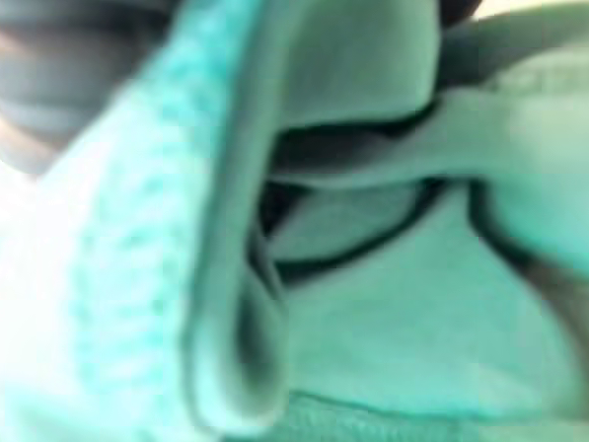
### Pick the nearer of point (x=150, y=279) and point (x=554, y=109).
Comparing point (x=150, y=279) and point (x=554, y=109), the smaller distance from the camera belongs to point (x=150, y=279).

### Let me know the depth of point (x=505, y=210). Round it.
From the look of it, point (x=505, y=210) is 8cm from the camera.

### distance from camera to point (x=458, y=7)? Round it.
The distance between the lens and point (x=458, y=7) is 8cm.

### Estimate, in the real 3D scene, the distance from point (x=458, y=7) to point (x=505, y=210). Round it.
Taking depth into account, point (x=458, y=7) and point (x=505, y=210) are 5cm apart.

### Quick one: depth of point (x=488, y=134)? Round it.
The camera is separated from point (x=488, y=134) by 7cm.

